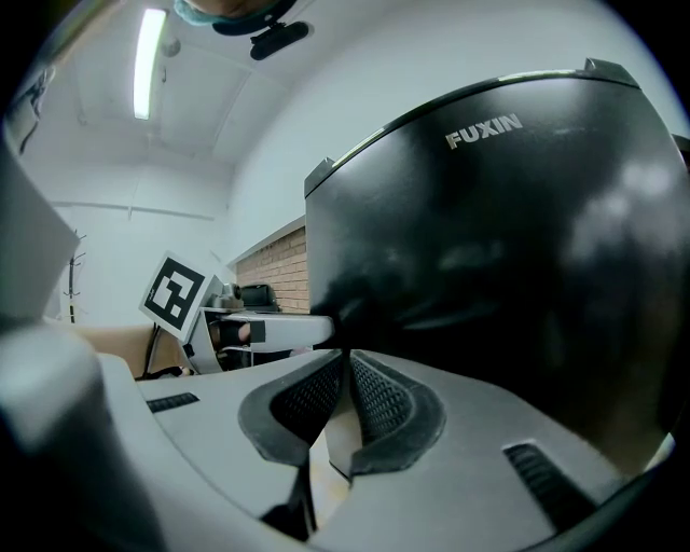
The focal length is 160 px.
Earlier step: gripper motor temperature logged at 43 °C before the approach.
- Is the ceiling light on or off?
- On
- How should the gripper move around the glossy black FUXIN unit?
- Approach slowly and avoid scraping the gripper along its glossy surface.
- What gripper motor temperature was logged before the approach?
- 43 °C
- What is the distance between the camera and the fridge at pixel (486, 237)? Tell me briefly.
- Maybe 79 millimeters.
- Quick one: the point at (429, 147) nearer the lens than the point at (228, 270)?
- yep
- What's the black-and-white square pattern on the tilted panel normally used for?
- Visual tracking or pose localization
